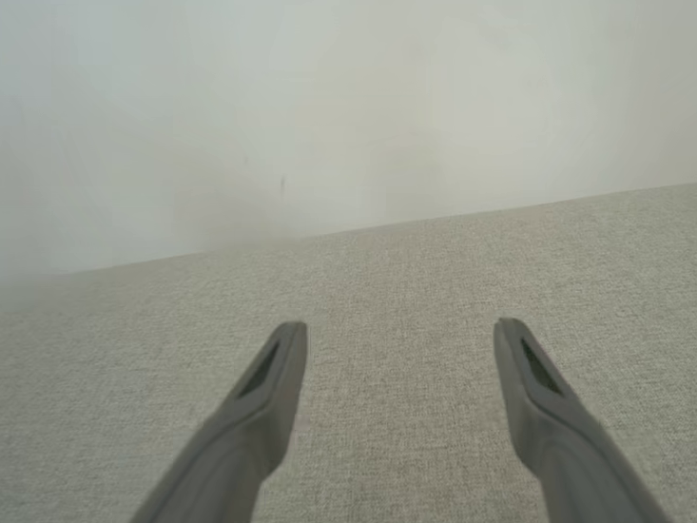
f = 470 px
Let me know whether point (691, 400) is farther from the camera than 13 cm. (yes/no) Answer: Yes
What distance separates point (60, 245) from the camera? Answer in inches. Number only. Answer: 25.7
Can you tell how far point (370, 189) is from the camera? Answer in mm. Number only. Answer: 567
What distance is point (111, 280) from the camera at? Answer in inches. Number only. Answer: 15.5
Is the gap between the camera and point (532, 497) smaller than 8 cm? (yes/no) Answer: No
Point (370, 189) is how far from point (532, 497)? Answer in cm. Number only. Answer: 45.4
